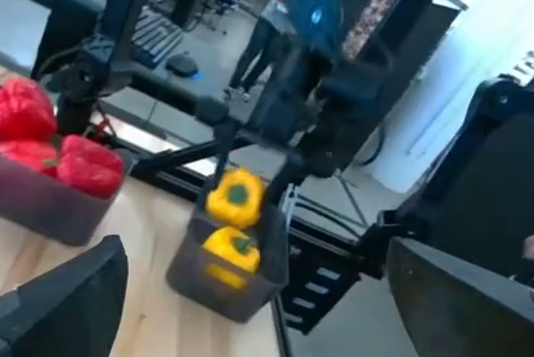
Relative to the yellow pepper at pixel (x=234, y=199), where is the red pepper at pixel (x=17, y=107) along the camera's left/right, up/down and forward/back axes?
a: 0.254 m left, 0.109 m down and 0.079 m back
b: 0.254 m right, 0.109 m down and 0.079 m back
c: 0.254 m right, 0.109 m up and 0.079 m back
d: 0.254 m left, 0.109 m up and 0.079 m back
d: 0.254 m left, 0.109 m up and 0.079 m back
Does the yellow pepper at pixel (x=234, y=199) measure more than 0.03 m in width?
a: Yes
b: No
a: Yes
